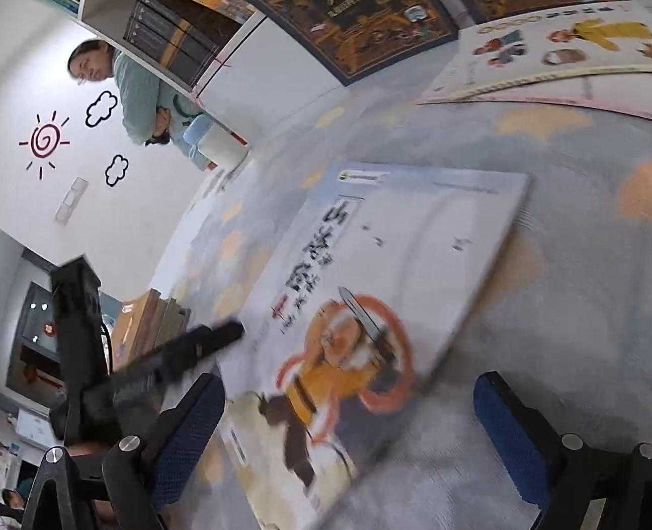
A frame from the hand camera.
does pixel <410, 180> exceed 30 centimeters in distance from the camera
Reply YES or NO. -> NO.
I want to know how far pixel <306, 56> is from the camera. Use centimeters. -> 40.3 centimeters or so.
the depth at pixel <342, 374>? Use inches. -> Estimated at 6.0 inches.
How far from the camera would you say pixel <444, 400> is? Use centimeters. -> It's about 10.8 centimeters away.
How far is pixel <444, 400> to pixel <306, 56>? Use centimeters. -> Around 48.7 centimeters, point to point.
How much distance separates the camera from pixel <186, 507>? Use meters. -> It's 0.187 meters away.
